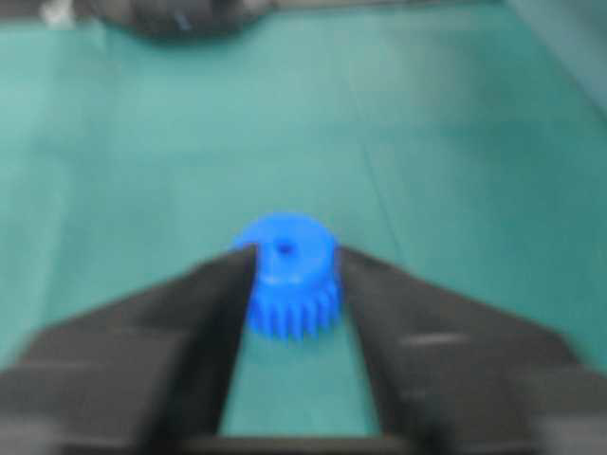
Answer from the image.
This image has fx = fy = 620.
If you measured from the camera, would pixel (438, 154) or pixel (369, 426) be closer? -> pixel (369, 426)
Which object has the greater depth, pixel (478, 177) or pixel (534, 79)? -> pixel (534, 79)
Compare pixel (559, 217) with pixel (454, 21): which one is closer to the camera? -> pixel (559, 217)
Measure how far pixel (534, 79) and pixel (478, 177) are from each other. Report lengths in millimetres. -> 168
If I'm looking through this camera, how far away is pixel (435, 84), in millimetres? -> 580
